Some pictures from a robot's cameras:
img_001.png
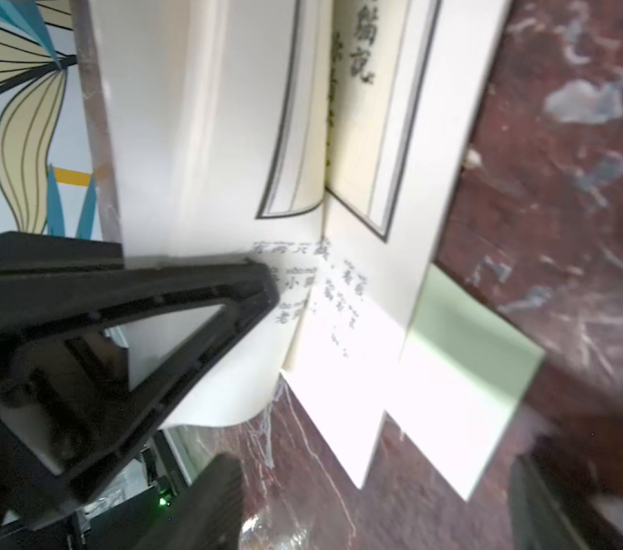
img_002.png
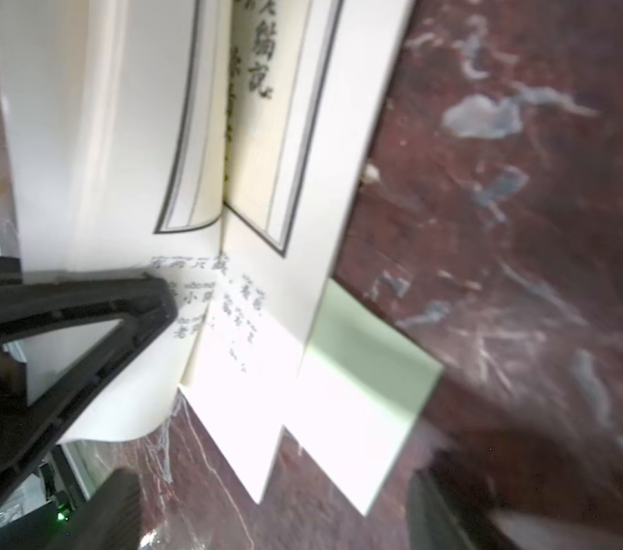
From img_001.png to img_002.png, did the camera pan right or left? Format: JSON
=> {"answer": "right"}
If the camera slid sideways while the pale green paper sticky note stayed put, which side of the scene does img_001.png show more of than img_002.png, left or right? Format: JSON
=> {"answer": "left"}
